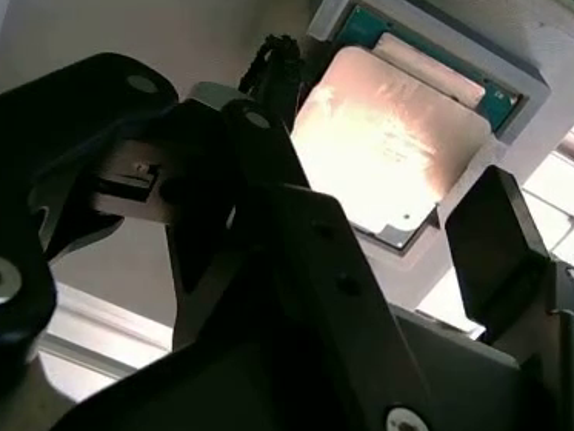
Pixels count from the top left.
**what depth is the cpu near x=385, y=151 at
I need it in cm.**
About 15.0 cm

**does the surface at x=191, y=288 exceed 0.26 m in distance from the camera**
No

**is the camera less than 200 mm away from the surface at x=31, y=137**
Yes

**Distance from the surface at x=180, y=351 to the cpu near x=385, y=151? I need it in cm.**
About 8.9 cm

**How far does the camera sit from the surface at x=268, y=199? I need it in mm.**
About 93 mm

